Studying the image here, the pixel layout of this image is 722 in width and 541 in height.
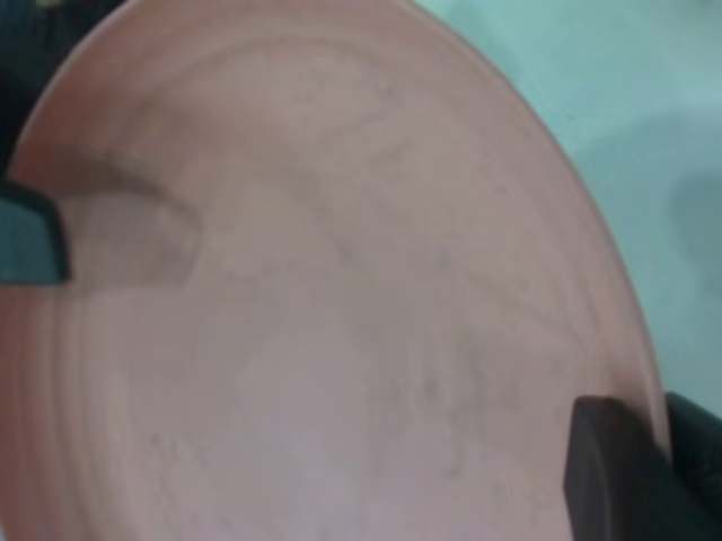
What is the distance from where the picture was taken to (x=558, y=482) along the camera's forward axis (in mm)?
129

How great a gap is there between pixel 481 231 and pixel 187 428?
0.334ft

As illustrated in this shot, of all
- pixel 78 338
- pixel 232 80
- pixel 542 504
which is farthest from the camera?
pixel 78 338

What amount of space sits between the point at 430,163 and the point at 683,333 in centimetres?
16.7

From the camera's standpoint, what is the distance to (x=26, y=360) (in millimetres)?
210

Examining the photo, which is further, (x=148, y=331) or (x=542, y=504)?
(x=148, y=331)

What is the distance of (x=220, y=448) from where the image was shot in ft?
0.610

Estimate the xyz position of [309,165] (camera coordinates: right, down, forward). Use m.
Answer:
(-0.011, -0.028, 0.169)

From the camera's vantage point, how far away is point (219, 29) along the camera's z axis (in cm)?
16.6

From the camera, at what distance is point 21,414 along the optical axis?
210mm

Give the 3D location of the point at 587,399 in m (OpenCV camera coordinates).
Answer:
(0.041, 0.022, 0.121)

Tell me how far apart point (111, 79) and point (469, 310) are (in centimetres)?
11.2

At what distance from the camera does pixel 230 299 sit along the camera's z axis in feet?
0.607

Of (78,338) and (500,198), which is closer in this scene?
(500,198)

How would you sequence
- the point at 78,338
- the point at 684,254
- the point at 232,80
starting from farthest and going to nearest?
the point at 684,254
the point at 78,338
the point at 232,80

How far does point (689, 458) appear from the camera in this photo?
11.3cm

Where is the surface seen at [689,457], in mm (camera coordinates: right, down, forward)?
(55, 30, 113)

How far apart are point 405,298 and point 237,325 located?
51 millimetres

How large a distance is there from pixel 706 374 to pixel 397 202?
0.166 meters

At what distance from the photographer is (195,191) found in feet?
0.620

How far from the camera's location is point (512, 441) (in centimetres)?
14.1

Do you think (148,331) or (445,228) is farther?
(148,331)

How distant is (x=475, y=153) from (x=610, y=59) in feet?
0.629
